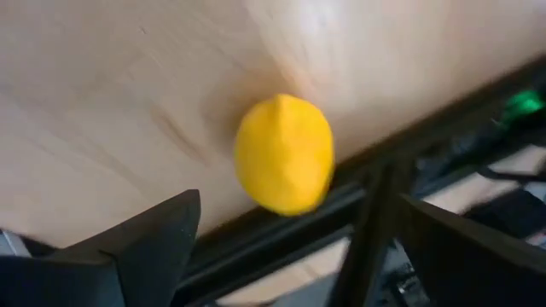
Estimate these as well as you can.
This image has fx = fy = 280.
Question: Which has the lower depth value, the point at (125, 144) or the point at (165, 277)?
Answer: The point at (165, 277).

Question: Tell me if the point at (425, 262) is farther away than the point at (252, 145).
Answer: No.

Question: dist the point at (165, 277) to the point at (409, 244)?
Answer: 0.080 m.

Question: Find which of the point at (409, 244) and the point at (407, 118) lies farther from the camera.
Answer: The point at (407, 118).

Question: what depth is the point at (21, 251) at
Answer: 0.167 m.

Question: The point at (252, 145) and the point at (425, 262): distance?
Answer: 0.082 m.

